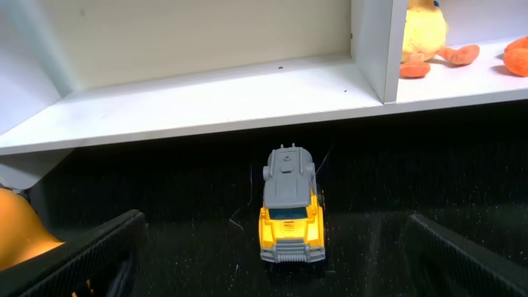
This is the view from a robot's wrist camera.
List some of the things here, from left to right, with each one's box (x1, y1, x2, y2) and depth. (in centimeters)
- white shelf: [0, 56, 382, 155], 33.3 cm
- yellow toy truck: [259, 144, 326, 263], 22.7 cm
- white shelf: [397, 36, 528, 103], 28.1 cm
- yellow plush toy: [400, 0, 479, 78], 32.0 cm

